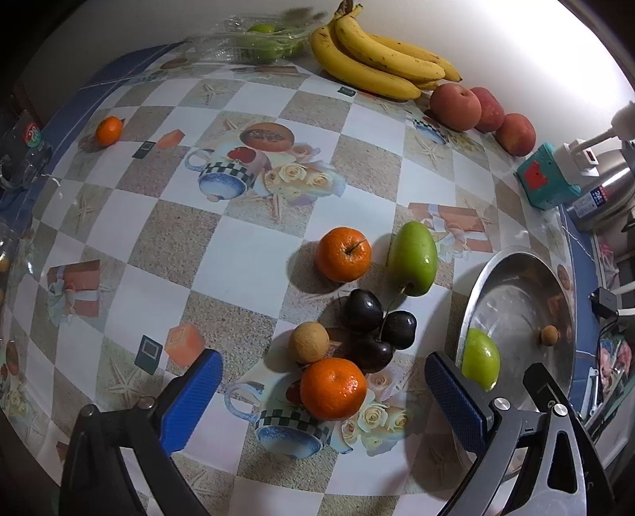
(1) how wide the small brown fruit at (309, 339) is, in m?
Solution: 0.024 m
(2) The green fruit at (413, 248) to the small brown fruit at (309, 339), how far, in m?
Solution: 0.090 m
